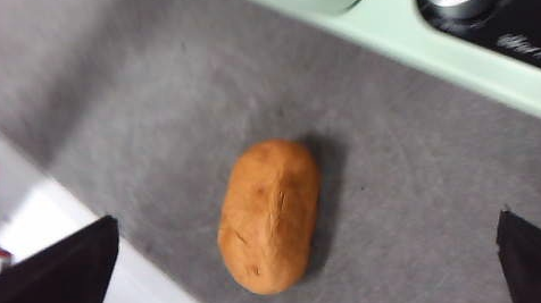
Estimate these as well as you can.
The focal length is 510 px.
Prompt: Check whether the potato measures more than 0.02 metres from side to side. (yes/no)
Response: Yes

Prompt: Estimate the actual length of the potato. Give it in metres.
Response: 0.091 metres

